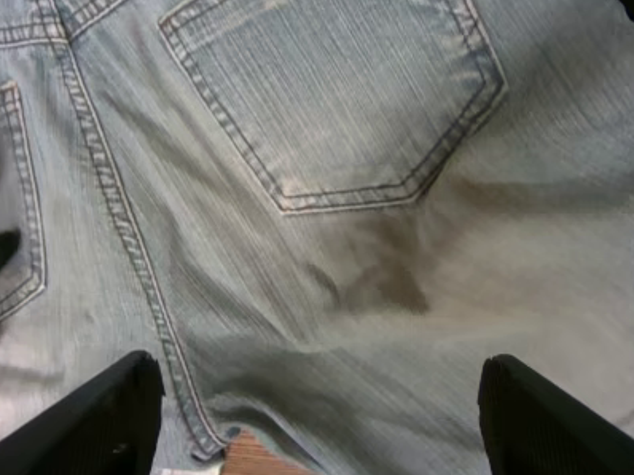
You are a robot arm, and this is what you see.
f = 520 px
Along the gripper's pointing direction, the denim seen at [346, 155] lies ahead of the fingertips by 157 mm.
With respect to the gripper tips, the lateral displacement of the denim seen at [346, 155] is 12 mm right.
